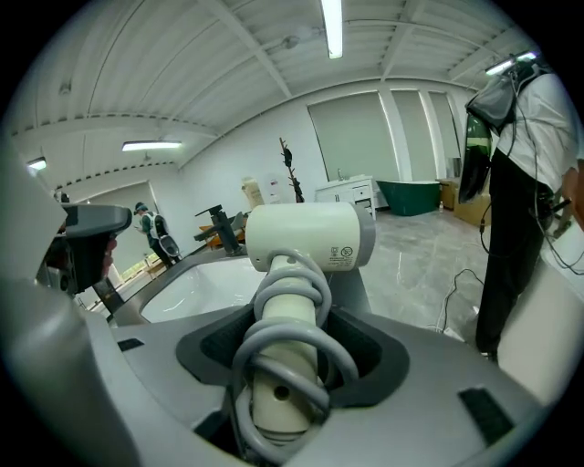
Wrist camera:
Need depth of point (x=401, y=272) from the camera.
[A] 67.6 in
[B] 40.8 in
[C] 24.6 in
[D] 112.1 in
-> B
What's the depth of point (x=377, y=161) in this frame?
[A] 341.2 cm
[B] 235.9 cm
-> B
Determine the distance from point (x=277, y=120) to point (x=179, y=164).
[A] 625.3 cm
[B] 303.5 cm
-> B
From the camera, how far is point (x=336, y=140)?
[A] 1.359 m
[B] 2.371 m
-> B
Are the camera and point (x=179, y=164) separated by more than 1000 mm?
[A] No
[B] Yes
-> B
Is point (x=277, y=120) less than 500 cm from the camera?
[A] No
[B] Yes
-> B
